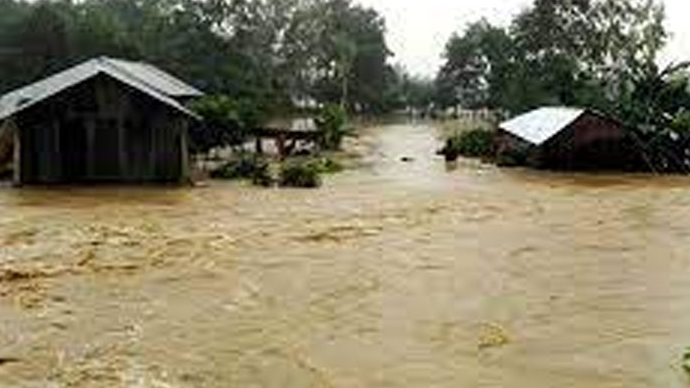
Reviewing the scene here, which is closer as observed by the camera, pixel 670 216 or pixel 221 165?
pixel 670 216

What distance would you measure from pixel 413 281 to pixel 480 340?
3292 millimetres

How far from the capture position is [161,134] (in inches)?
1006

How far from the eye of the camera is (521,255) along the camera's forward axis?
1670 centimetres

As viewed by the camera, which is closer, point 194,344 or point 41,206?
point 194,344

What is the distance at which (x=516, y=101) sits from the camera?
48.6 meters

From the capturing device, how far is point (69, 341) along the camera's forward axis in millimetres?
10979

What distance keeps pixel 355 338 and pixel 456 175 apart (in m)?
19.2

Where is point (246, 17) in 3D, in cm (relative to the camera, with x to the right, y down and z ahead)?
(-539, -966, 6092)

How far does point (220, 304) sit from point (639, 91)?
23724mm

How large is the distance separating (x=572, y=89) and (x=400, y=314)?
29.2 m

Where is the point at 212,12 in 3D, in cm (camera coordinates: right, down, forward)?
(-687, -941, 5771)

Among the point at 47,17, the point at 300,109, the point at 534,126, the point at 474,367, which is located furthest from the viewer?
the point at 300,109

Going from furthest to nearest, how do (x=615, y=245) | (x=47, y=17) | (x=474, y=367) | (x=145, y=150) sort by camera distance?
1. (x=47, y=17)
2. (x=145, y=150)
3. (x=615, y=245)
4. (x=474, y=367)

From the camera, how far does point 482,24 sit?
249 ft

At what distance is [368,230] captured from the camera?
62.8 ft

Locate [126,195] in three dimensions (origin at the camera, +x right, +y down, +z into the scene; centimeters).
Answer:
(-464, 3, 2363)

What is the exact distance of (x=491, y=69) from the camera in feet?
206

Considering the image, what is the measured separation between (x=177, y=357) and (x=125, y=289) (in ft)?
11.3

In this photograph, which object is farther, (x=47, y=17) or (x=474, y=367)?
(x=47, y=17)

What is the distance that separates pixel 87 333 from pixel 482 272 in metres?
5.88

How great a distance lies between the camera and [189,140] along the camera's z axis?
30.5 metres

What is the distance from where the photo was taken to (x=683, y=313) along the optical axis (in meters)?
12.6
